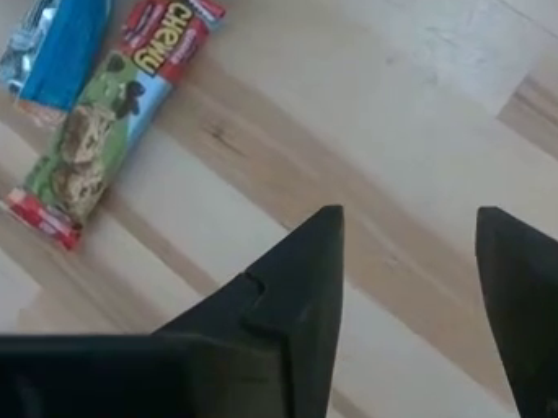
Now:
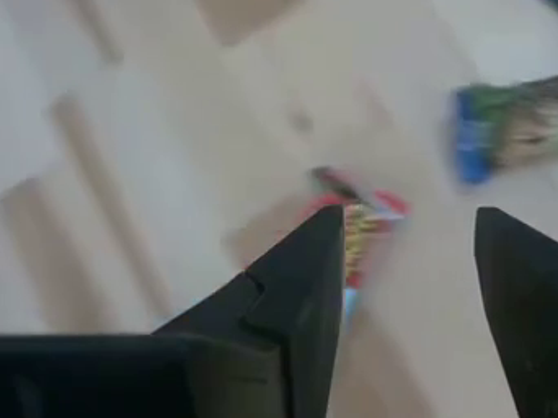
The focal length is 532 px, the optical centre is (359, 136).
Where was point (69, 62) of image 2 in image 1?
out of view
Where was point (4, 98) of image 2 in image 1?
out of view
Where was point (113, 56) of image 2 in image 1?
out of view
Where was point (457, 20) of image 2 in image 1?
out of view
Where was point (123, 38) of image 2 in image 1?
out of view
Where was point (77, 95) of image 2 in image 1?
out of view
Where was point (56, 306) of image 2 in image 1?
out of view
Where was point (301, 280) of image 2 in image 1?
on the gripper
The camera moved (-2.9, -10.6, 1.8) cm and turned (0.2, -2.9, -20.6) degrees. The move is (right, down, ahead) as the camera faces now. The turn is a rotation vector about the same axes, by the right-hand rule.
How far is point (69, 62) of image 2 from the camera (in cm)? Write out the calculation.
Match in image 1: out of view, so can't triangulate
Estimated depth ~ 26.0 cm
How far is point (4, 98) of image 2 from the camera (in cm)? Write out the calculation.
Match in image 1: out of view, so can't triangulate
Estimated depth ~ 26.0 cm
